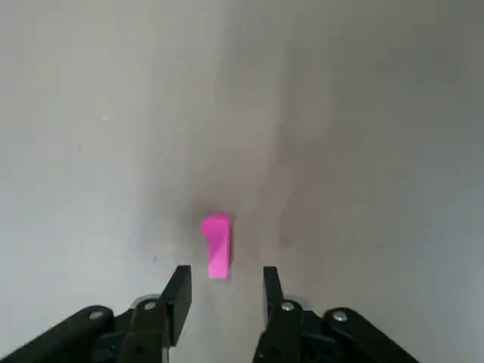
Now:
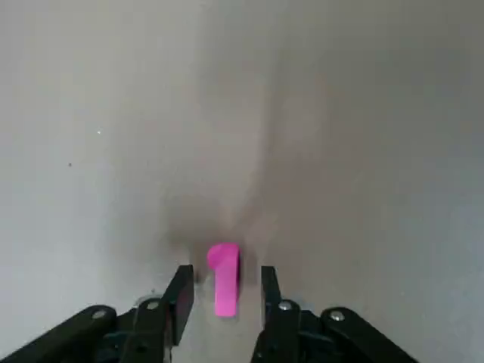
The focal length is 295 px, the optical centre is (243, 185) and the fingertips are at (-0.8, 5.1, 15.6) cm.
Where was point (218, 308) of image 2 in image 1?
[212, 271]
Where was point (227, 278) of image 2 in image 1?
[219, 244]
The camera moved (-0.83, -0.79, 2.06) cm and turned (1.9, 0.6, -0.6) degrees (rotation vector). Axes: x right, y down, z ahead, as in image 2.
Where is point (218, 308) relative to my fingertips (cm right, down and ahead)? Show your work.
In image 1: (212, 271)
Lens distortion: small
With the camera's turn undone = (212, 271) rotated by (-1.9, -0.6, 0.6) degrees = (208, 281)
Disparity in y = 281 - 308 = -27 px
Pixels from centre = 281 - 185 = 96 px
Depth = (focal length * move down - pixels from centre * move ahead) / disparity = (295 * (-0.79) - 96 * 2.06) / (-27) = (-233.05 - 197.76) / (-27) = -430.81 / (-27) = 16.0 cm
Right of the camera = (x - centre x) * depth / focal length = (218 - 243) * 16.0 / 295 = -1.4 cm
Down from the camera = (y - centre y) * depth / focal length = (308 - 185) * 16.0 / 295 = 6.7 cm
From the fingertips = (right, down, depth) - fingertips = (-1.4, 6.7, 16.0) - (-0.8, 5.1, 15.6) = (-0.6, 1.6, 0.4) cm
Between the fingers? maybe
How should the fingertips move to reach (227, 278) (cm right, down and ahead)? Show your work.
In image 1: (219, 244)
Lens distortion: small
With the camera's turn undone = (219, 244) rotated by (-1.9, -0.6, 0.6) degrees = (215, 254)
Disparity in y = 254 - 278 = -24 px
Pixels from centre = 254 - 185 = 69 px
Depth = (focal length * move down - pixels from centre * move ahead) / disparity = (295 * (-0.79) - 69 * 2.06) / (-24) = (-233.05 - 142.14) / (-24) = -375.19 / (-24) = 15.6 cm
Right of the camera = (x - centre x) * depth / focal length = (227 - 243) * 15.6 / 295 = -0.8 cm
Down from the camera = (y - centre y) * depth / focal length = (278 - 185) * 15.6 / 295 = 4.9 cm
From the fingertips = (right, down, depth) - fingertips = (-0.8, 4.9, 15.6) - (-0.8, 5.1, 15.6) = (0.0, -0.2, 0.0) cm
Between the fingers? yes
